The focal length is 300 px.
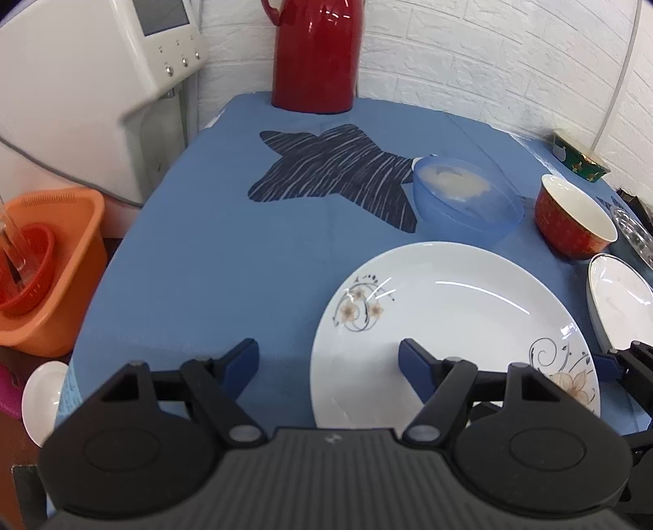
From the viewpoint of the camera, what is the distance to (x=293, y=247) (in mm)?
222

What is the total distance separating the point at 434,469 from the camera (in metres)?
0.048

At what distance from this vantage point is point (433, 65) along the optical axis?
0.468 m

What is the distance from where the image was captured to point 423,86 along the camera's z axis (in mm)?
504

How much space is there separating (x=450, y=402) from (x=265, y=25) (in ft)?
1.941

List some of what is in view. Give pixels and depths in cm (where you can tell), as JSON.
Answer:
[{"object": "white machine", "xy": [82, 82]}, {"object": "red thermos", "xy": [316, 53], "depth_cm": 36.2}, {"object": "blue tablecloth", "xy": [229, 253], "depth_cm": 21.0}, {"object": "green tin", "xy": [580, 159], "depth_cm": 45.6}, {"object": "white bowl", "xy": [41, 400]}, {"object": "blue bowl", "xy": [465, 200]}]

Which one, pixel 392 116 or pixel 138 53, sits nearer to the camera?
pixel 138 53

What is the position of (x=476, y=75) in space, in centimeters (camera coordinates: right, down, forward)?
(28.3, -39.7, 47.7)

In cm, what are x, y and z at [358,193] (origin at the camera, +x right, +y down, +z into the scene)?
(2.0, -7.3, 28.0)

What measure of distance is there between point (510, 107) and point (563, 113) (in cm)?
16.8

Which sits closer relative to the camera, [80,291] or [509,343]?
[509,343]

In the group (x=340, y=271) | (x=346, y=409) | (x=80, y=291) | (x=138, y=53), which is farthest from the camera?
(x=80, y=291)

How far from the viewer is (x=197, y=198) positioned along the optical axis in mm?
249

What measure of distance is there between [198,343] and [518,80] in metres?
0.722

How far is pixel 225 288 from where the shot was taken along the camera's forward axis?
189 mm

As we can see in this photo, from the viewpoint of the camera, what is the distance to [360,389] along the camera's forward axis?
0.139 metres

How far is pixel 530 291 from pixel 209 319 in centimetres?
20.6

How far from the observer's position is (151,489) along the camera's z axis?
37 mm
